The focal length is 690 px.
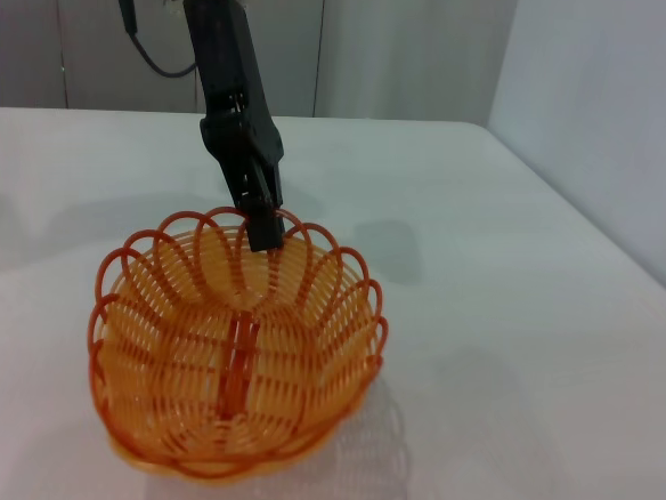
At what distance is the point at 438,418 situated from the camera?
1.374 feet

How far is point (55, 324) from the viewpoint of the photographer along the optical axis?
0.451 m

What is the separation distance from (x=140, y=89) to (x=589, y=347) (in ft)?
3.991

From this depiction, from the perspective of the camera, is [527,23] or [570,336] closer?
[570,336]

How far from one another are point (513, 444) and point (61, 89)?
129.9 cm

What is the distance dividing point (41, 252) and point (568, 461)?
38.8cm

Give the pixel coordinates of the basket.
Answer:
(237,349)

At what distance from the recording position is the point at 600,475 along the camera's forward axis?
397mm

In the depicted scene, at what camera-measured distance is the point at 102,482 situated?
355 mm

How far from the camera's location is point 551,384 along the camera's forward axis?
458 millimetres

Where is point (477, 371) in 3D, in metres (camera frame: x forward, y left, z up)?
(0.459, -0.096, -0.081)

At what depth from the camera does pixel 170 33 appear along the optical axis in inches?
54.98

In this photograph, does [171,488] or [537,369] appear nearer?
[171,488]

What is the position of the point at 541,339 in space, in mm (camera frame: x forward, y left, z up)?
(499, -150, -65)

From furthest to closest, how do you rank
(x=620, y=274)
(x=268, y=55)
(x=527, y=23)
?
(x=268, y=55), (x=527, y=23), (x=620, y=274)

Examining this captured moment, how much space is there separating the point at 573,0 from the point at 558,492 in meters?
0.521

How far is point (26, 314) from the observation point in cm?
45.7

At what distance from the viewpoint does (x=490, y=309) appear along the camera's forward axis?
1.711ft
